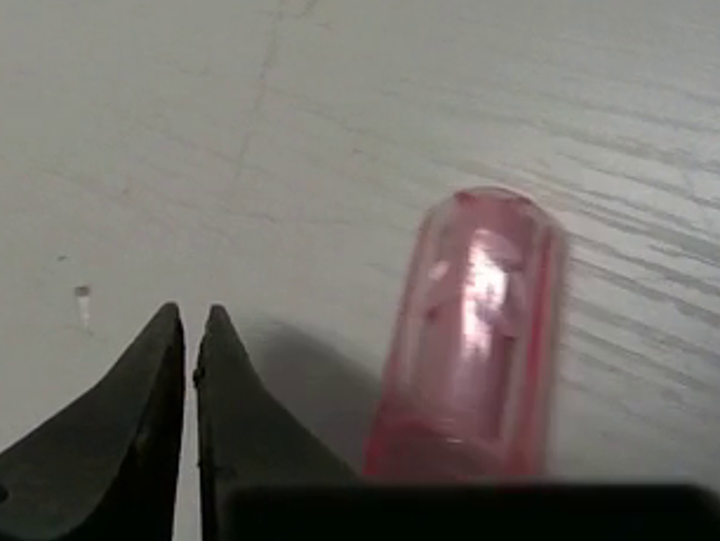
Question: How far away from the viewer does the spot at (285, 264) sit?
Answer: 16.8 centimeters

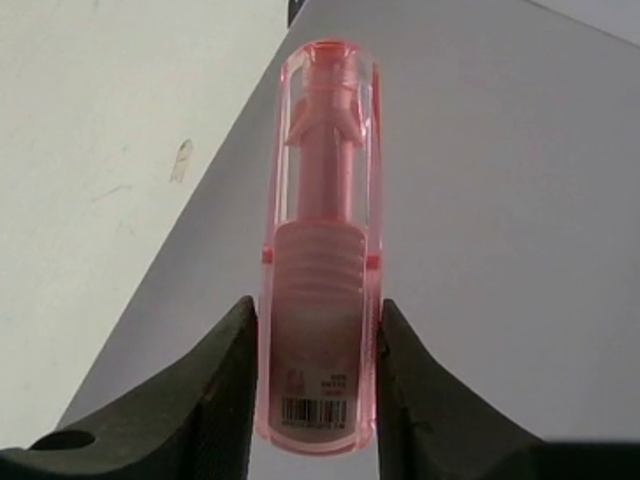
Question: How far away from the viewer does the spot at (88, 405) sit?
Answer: 45.4 centimeters

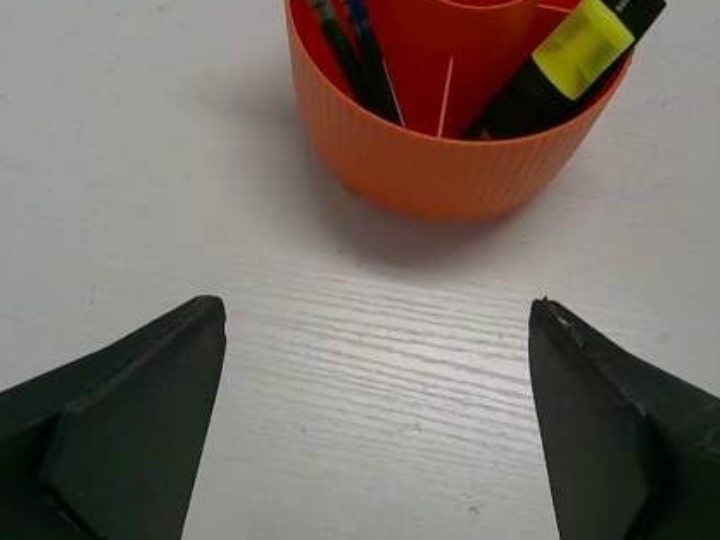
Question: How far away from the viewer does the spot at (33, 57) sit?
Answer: 37.2 centimeters

